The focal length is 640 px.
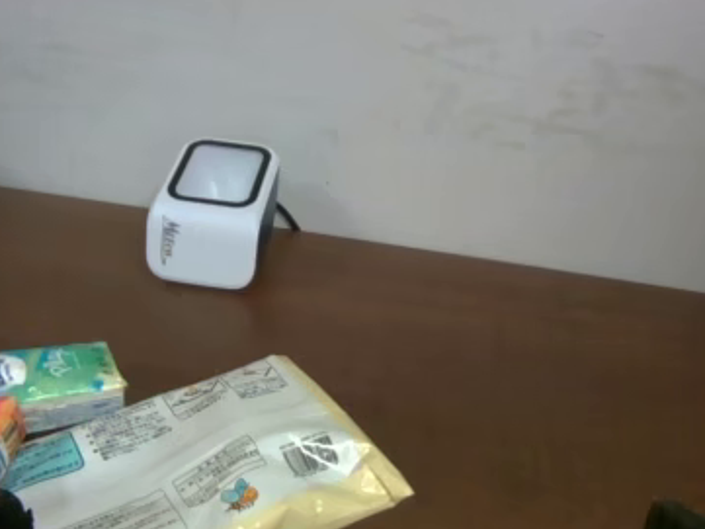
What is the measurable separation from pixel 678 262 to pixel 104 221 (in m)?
0.553

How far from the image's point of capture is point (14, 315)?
0.445 metres

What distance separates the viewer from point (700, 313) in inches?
22.55

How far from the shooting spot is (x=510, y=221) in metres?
0.614

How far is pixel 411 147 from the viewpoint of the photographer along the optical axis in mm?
597

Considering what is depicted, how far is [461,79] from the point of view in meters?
0.565

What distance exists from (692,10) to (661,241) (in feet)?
0.654

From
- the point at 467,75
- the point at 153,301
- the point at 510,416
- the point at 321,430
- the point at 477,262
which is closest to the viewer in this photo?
the point at 321,430

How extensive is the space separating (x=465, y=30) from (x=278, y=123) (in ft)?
0.612

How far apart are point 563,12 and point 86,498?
499 millimetres

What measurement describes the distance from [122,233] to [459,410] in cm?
36.1

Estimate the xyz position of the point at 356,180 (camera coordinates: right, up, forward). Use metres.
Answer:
(0.003, 0.080, 0.618)

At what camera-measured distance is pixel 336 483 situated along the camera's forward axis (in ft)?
0.956

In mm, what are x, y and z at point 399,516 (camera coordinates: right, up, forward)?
(24, -129, 318)

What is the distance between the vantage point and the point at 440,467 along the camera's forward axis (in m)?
0.355

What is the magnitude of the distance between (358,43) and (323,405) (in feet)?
1.161

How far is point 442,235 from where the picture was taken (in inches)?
24.77

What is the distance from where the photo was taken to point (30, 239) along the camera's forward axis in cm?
55.9

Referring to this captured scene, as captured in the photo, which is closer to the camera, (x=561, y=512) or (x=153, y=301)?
(x=561, y=512)

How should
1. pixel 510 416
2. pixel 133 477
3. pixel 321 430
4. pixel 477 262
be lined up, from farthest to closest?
pixel 477 262, pixel 510 416, pixel 321 430, pixel 133 477

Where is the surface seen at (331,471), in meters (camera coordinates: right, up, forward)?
(-0.010, -0.098, 0.294)

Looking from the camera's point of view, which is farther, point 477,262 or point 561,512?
point 477,262

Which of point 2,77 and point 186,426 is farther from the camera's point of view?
point 2,77
